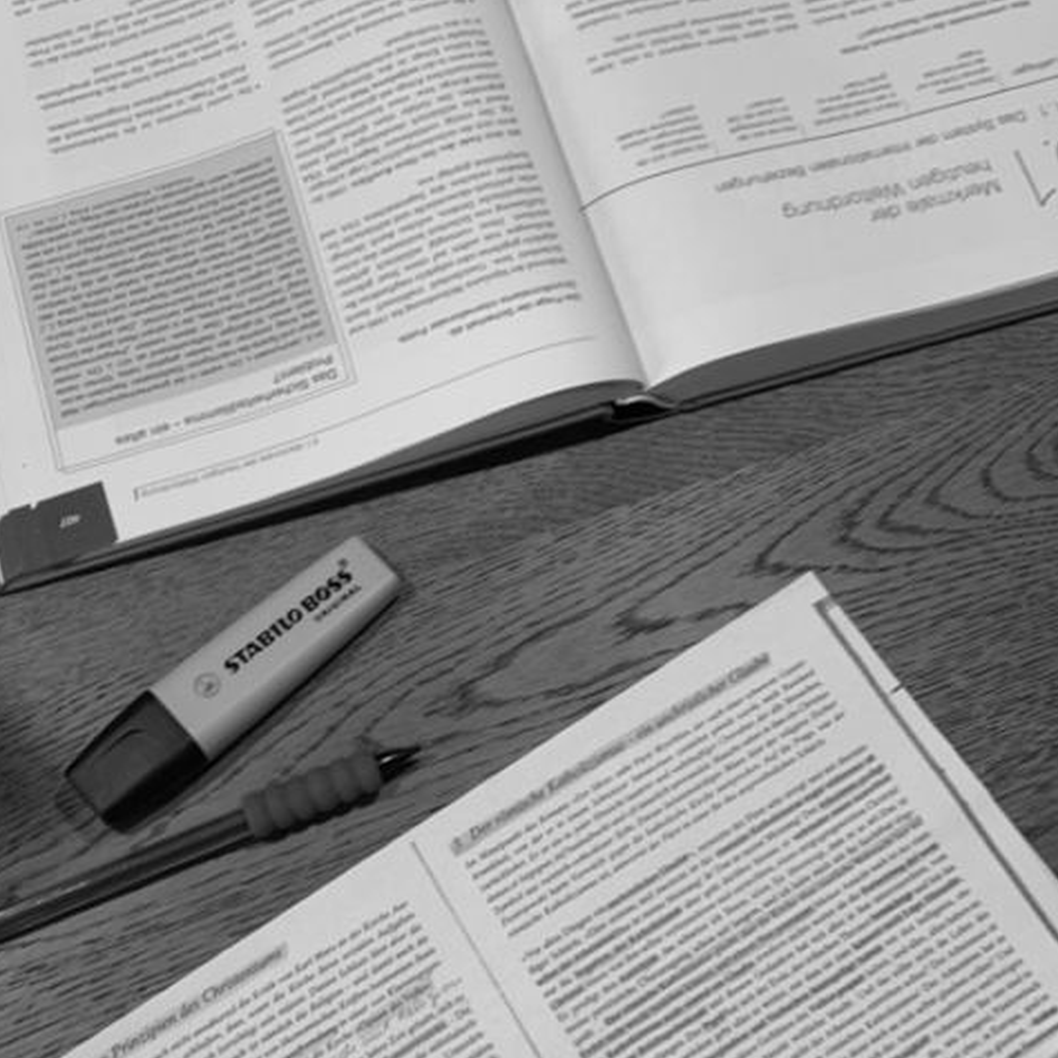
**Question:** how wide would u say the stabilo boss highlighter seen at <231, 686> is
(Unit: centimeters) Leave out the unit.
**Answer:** 2.6

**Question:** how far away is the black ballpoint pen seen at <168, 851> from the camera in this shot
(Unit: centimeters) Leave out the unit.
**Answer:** 77.6

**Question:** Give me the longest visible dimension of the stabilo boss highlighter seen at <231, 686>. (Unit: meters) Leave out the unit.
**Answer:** 0.104

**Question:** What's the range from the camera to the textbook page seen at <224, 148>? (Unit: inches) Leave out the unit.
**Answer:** 33.2

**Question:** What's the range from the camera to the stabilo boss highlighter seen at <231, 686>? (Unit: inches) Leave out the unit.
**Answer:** 31.0

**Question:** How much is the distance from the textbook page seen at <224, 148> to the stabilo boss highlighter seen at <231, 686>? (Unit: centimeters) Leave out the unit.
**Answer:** 16.5

